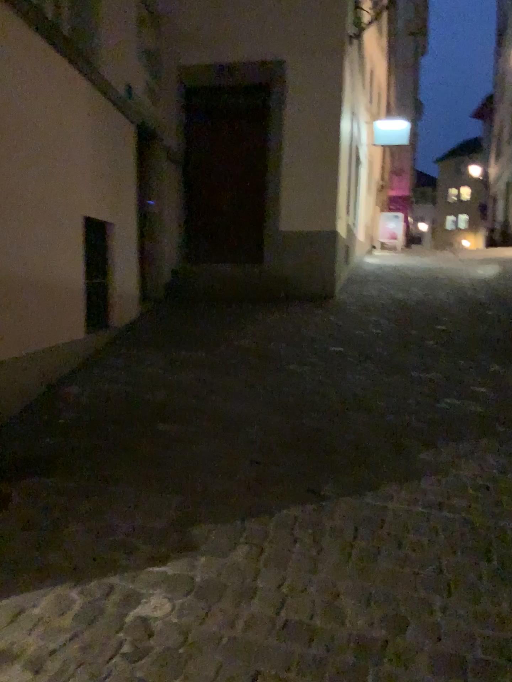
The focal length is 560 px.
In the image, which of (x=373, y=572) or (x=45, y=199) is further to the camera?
(x=45, y=199)

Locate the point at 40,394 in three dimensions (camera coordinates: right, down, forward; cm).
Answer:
(-138, 39, 361)

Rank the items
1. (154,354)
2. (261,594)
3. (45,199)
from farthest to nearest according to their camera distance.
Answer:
(154,354)
(45,199)
(261,594)

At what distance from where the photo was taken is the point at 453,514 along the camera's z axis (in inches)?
90.4

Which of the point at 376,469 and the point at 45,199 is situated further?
the point at 45,199

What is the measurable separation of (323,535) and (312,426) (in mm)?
1048

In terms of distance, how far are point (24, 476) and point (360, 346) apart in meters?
3.00

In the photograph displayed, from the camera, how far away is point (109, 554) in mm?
2035

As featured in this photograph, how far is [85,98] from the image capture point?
15.1 ft

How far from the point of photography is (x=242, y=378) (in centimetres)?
397

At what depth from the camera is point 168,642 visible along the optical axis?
1649 millimetres

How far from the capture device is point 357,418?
328cm

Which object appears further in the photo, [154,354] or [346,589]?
[154,354]

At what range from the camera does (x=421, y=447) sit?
9.51 ft

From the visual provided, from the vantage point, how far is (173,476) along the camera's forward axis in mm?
2596

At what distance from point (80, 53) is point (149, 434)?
3085mm

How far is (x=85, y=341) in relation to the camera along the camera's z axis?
4.77m

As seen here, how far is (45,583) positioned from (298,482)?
3.72 feet

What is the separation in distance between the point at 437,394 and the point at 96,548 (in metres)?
2.43

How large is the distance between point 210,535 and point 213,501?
0.25m

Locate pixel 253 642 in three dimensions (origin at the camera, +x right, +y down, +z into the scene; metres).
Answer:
(0.00, 0.91, 1.66)

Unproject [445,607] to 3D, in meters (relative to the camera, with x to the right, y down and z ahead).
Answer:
(0.61, 0.87, 1.79)

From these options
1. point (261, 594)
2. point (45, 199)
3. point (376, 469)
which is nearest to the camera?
point (261, 594)
